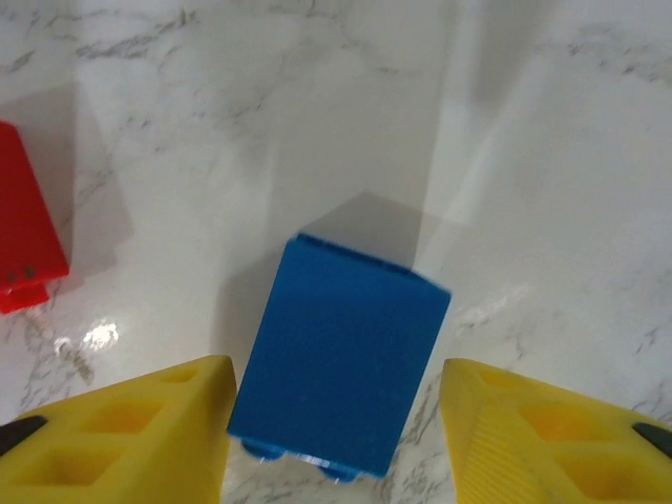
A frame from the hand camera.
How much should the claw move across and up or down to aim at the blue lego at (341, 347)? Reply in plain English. 0.0 in to the right and 0.8 in up to line up with the blue lego at (341, 347).
